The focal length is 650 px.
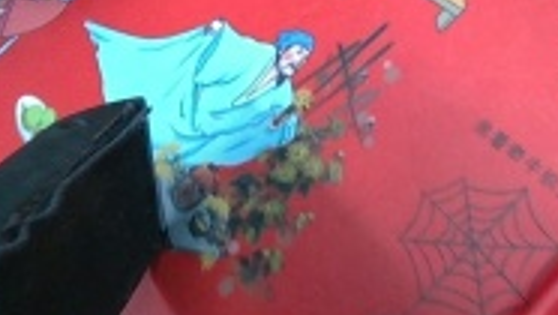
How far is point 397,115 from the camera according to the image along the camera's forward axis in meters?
0.097

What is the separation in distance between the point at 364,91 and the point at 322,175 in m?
0.015

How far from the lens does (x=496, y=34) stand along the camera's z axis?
0.093 meters

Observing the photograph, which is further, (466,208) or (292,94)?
(292,94)

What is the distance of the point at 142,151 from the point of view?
8.4cm

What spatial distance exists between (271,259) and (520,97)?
4.3 cm

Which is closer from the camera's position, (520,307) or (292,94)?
(520,307)

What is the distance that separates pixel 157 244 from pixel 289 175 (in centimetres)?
2.2

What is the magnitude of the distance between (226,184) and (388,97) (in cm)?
2.8

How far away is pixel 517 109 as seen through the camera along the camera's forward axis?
8.8 cm

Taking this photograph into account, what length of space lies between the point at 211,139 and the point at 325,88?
2.1cm

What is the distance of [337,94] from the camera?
103 mm

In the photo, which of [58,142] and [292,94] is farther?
[292,94]

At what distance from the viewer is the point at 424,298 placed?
0.086m

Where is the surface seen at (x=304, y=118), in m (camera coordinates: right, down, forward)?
(0.004, -0.006, 0.105)

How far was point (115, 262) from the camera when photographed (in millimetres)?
81

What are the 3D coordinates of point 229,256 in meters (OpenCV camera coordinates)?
(-0.006, 0.013, 0.091)

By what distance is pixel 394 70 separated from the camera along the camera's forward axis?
0.100 m

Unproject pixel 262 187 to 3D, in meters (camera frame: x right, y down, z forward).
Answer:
(-0.002, 0.004, 0.104)

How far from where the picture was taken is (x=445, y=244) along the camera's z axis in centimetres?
8.7

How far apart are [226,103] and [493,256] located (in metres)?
0.052
